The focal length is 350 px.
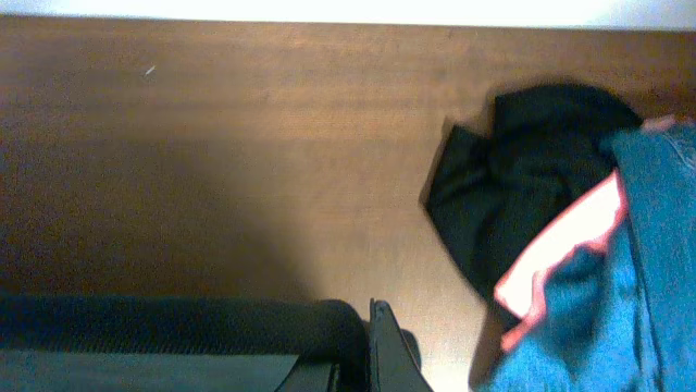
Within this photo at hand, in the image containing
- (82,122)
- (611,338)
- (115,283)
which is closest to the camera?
(611,338)

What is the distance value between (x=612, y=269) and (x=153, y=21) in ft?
1.786

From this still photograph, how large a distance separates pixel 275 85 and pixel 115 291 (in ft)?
0.907

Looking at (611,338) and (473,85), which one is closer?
(611,338)

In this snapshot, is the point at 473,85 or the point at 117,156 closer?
the point at 117,156

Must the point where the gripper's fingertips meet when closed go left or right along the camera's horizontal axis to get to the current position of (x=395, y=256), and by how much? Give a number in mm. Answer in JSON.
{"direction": "right", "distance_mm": 55}

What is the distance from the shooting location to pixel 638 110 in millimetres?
437

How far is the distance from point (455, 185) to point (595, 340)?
7.19 inches

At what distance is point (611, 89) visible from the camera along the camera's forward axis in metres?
0.440

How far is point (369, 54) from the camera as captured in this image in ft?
1.391

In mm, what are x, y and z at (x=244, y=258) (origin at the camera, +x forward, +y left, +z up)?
(370, 106, -67)

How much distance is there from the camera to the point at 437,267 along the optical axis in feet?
1.253

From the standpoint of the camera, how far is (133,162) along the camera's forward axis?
1.249 feet

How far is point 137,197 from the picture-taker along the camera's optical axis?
374 mm

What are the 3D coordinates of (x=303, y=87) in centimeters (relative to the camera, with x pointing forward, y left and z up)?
(41.0, 4.8, 12.5)

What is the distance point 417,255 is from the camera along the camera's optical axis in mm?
383

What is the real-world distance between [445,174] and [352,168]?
102mm

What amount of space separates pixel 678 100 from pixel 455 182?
0.328 meters

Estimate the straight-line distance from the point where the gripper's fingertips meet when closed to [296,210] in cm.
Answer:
29.4

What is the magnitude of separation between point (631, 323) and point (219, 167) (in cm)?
42.4

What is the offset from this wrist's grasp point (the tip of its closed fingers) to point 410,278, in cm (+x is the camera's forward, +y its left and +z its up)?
(28.3, -7.0, -5.4)

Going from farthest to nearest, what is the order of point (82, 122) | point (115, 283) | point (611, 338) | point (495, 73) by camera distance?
1. point (495, 73)
2. point (82, 122)
3. point (115, 283)
4. point (611, 338)

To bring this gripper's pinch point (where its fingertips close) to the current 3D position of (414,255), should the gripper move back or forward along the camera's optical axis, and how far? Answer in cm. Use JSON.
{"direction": "forward", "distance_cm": 28.8}

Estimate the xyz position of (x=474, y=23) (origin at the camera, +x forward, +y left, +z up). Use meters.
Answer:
(0.438, -0.162, 0.214)

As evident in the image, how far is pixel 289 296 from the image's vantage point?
0.366 m

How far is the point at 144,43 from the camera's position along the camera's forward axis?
40.7cm

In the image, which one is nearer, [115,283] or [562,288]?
[562,288]
